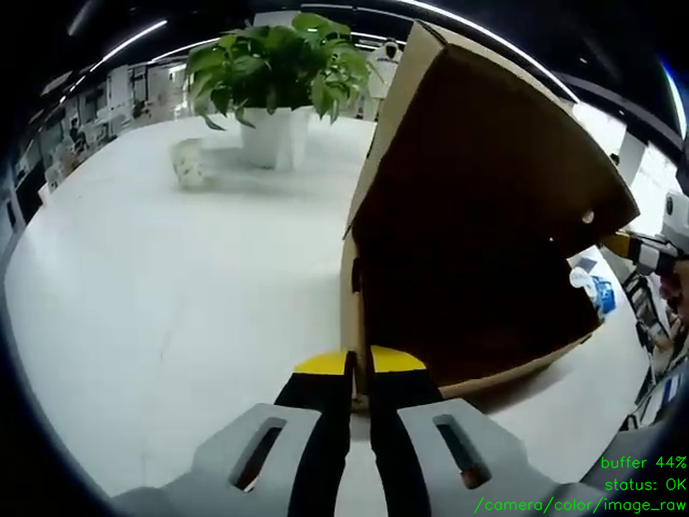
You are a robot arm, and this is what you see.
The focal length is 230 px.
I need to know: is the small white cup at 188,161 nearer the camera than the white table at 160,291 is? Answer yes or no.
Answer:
no
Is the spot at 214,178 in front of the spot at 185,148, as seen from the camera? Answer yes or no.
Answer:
no
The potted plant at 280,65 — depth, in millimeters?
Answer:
roughly 254 mm
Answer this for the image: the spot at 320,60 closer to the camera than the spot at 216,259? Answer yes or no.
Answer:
no
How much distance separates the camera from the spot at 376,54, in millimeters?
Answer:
roughly 1798 mm
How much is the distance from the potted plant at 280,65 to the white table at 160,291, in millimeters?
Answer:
roughly 358 mm
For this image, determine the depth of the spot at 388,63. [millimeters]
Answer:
roughly 1852 mm
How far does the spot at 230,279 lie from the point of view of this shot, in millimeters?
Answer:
roughly 225 mm
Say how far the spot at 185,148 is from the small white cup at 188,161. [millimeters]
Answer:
roughly 27 mm
